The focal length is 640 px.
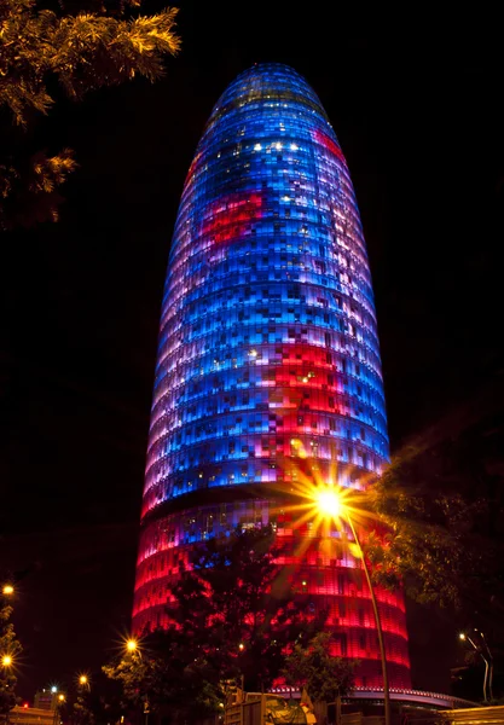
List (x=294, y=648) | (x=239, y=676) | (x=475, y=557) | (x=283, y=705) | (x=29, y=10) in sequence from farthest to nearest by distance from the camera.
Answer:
1. (x=294, y=648)
2. (x=239, y=676)
3. (x=475, y=557)
4. (x=283, y=705)
5. (x=29, y=10)

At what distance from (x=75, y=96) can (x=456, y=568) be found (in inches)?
837

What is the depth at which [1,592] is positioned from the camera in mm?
39062

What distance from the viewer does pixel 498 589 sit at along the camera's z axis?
2216 centimetres

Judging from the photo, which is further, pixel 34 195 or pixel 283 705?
pixel 283 705

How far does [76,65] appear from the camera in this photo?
26.2 ft

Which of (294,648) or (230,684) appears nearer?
(230,684)

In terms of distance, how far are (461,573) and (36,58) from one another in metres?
21.8

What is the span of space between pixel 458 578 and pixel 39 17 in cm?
2223

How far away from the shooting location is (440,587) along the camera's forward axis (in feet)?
82.2

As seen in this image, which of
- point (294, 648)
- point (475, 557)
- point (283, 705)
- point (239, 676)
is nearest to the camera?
point (283, 705)

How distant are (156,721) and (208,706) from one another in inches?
510

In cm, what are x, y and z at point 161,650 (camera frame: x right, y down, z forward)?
(-579, 1840, 4112)

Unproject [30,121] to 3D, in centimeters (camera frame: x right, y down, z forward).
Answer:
(-275, -300, 801)

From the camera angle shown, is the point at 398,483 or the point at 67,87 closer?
the point at 67,87

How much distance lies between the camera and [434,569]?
24.8 m

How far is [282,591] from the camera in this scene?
153ft

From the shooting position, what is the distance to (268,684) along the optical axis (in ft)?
133

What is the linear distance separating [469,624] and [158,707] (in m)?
21.5

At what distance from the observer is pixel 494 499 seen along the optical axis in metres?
22.5

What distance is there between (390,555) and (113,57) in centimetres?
2374

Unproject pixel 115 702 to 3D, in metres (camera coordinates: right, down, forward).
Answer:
(-12.14, 30.24, 57.25)

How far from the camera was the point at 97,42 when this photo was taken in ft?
25.3
